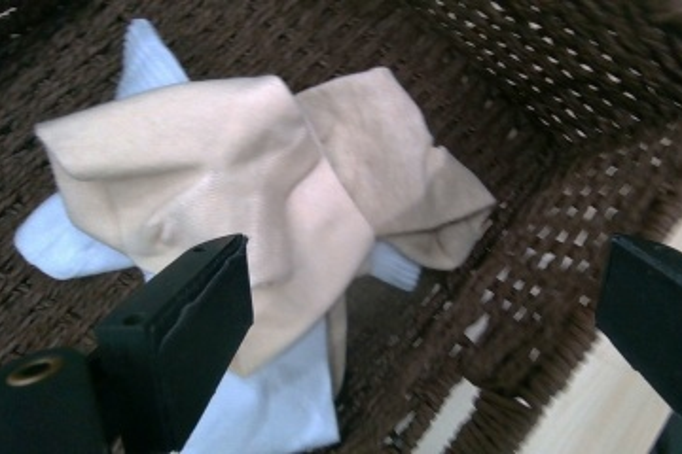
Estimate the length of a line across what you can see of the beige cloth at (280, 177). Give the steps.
Real span ~ 14.6 cm
Edge pixels: (129, 256), (416, 107)
Apparent span = sqrt((416 - 129)**2 + (256 - 107)**2) = 323 px
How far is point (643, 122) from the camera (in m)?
0.19
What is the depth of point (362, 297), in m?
0.22
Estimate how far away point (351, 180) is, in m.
0.21
